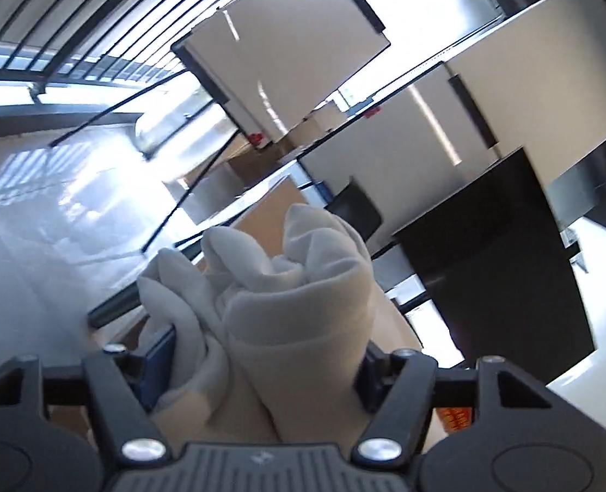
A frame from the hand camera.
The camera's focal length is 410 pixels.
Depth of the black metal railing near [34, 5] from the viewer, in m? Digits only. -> 0.74
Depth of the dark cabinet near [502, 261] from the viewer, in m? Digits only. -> 1.55
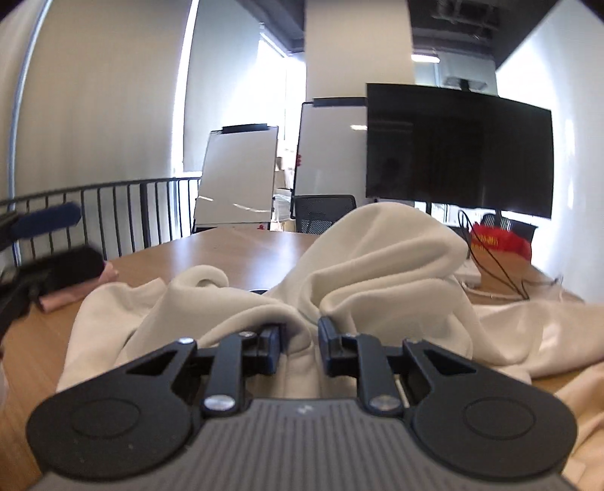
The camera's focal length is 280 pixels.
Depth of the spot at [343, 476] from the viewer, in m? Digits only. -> 0.05
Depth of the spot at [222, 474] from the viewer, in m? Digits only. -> 0.05
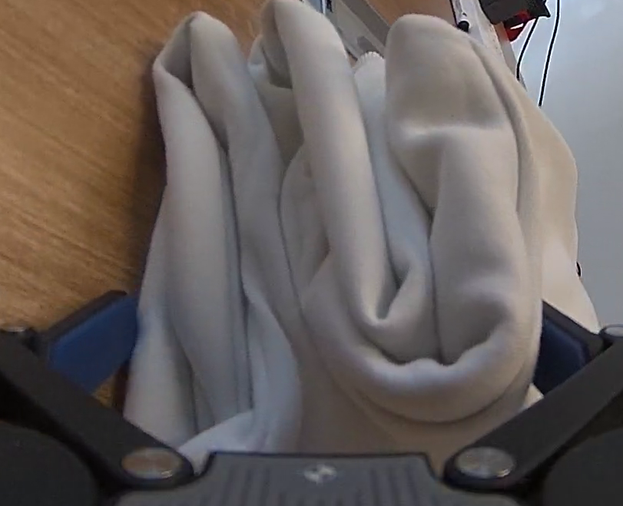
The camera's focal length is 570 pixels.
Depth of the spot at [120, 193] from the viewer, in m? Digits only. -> 0.16
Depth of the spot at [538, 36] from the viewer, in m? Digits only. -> 1.93
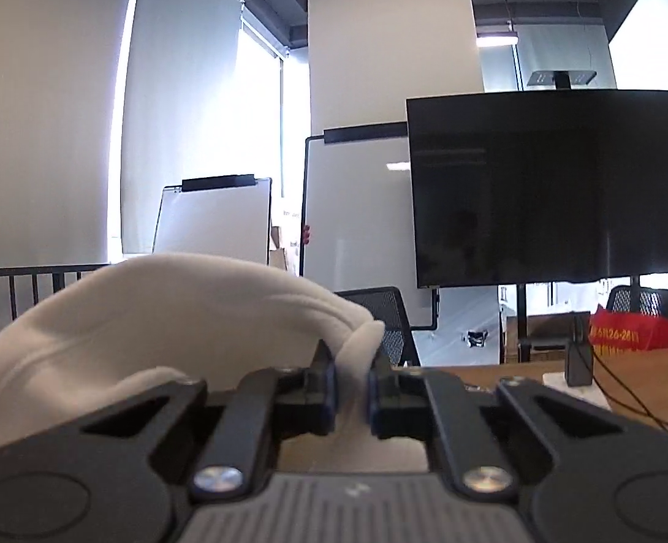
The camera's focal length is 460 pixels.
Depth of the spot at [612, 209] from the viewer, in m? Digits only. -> 1.30
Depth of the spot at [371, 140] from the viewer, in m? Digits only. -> 1.67
